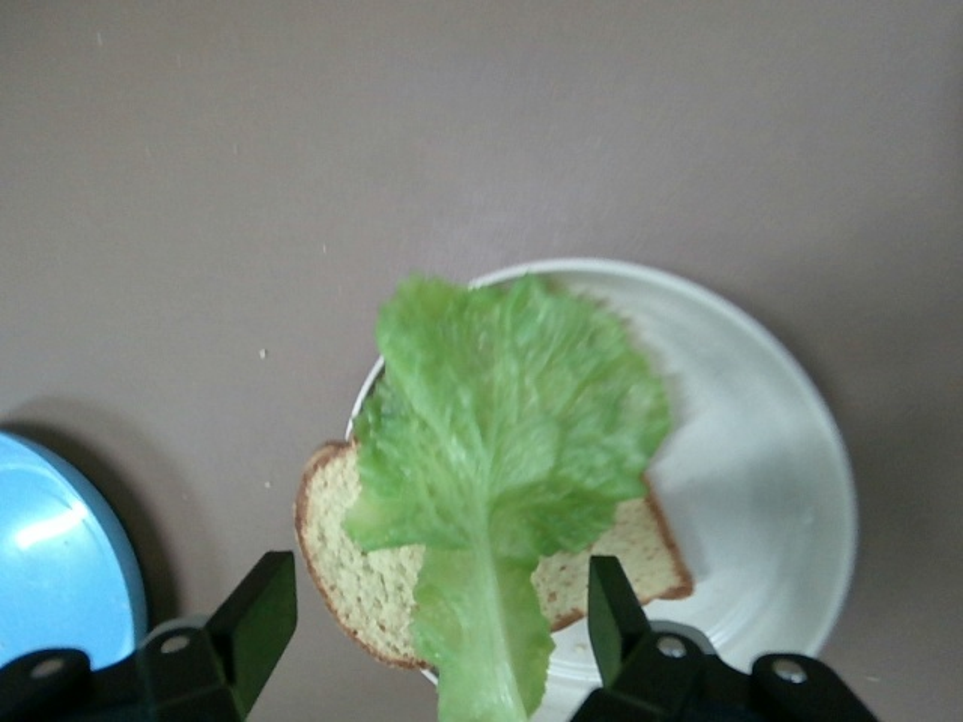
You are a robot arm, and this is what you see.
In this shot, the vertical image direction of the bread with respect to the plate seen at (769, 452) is down.
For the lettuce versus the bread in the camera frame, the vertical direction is up.
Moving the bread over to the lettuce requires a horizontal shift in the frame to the right.
